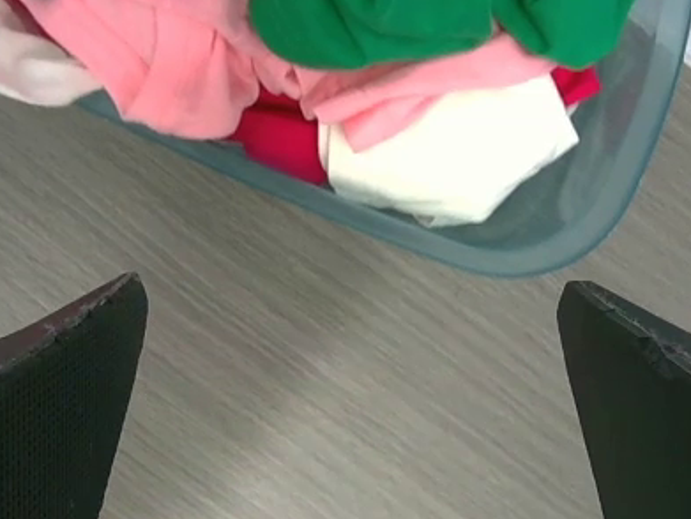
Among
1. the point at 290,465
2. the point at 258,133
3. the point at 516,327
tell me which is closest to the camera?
the point at 258,133

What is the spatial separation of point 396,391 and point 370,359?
0.023m

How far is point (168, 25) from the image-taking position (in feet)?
0.967

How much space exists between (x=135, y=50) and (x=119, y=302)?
199 mm

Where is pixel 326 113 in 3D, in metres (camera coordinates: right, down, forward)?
(-0.009, -0.067, 0.318)

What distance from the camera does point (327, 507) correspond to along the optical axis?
0.387m

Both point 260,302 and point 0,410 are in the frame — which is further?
point 260,302

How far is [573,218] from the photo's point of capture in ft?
1.157

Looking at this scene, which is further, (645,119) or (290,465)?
(290,465)

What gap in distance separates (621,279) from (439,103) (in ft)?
0.571

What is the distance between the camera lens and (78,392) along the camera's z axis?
11.9 centimetres

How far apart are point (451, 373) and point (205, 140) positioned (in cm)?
19.2

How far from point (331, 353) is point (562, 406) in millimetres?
141

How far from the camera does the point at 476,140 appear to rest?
0.352 metres

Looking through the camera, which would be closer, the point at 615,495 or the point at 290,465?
the point at 615,495

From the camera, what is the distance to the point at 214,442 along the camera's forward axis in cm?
38.3

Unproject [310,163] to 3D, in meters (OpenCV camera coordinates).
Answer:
(-0.018, -0.049, 0.348)

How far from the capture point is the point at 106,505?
1.222 feet

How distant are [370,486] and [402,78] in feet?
0.729

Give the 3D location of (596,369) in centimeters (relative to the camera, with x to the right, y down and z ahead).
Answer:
(4.8, 2.1, 13.1)

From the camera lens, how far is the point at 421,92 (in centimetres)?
32.6

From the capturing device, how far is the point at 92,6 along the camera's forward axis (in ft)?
0.972

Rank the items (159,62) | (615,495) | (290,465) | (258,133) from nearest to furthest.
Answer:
(615,495)
(159,62)
(258,133)
(290,465)
